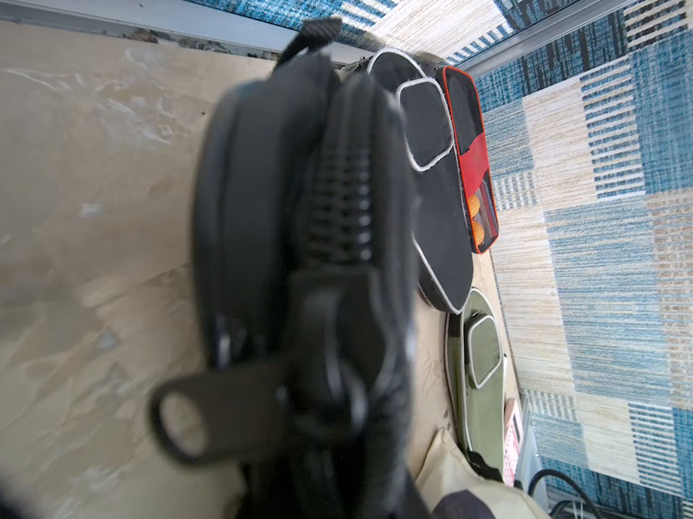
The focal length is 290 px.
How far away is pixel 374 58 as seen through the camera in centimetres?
25.4

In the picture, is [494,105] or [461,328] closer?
[461,328]

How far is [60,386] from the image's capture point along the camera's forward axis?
104mm

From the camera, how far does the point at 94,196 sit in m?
0.12

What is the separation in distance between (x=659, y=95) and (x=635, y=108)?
28mm

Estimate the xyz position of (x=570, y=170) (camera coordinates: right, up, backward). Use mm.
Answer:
(411, 155, -548)

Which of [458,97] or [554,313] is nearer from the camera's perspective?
[458,97]

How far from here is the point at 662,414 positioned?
591 millimetres

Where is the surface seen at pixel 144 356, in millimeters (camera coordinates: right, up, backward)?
(-88, -40, -125)

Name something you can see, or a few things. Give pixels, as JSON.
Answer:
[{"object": "black see-through cover", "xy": [465, 111]}]

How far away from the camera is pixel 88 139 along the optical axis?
0.376 feet

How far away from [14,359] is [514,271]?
29.36 inches

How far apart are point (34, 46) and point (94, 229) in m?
0.07

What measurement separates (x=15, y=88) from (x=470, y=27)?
0.50 meters

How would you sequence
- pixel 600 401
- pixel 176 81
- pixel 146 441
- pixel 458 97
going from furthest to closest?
pixel 600 401
pixel 458 97
pixel 176 81
pixel 146 441

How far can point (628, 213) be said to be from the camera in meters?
0.52

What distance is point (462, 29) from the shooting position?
0.41m

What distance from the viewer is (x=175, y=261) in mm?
137
